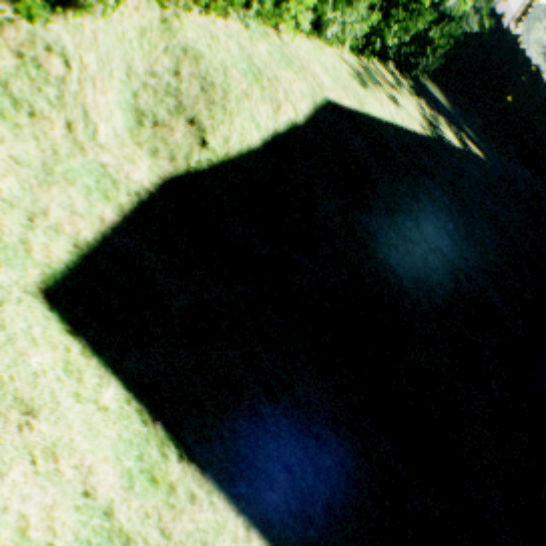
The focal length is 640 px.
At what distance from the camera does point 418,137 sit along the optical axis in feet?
37.6

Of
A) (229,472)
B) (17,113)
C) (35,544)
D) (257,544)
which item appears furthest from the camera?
(17,113)

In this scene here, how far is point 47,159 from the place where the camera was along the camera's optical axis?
208 inches

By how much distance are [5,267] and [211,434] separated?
1637 mm

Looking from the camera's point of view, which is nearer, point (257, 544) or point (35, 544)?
point (35, 544)

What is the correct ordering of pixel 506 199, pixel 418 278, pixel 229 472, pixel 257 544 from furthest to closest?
pixel 506 199 > pixel 418 278 > pixel 229 472 > pixel 257 544

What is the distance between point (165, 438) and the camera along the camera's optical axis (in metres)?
4.05

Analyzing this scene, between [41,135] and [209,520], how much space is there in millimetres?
3316

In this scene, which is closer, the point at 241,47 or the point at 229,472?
the point at 229,472

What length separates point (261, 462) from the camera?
445cm

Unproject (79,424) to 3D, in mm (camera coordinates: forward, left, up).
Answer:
(3729, 1067, -868)

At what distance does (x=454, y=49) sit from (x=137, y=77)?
14.4 meters

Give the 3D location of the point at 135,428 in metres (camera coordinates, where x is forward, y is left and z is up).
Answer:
(3.96, 0.81, -0.96)

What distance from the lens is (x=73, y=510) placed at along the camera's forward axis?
3.33 meters

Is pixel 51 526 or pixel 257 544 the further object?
pixel 257 544

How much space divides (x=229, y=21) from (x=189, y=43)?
1258 millimetres

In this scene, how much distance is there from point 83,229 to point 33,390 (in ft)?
5.21

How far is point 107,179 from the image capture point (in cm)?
564

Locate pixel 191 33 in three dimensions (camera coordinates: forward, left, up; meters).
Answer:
(6.98, 0.76, 2.38)

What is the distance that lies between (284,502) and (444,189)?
280 inches

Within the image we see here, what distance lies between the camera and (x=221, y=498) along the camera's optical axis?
13.1 feet

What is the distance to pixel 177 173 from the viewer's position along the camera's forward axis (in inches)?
251

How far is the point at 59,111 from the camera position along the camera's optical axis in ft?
18.5
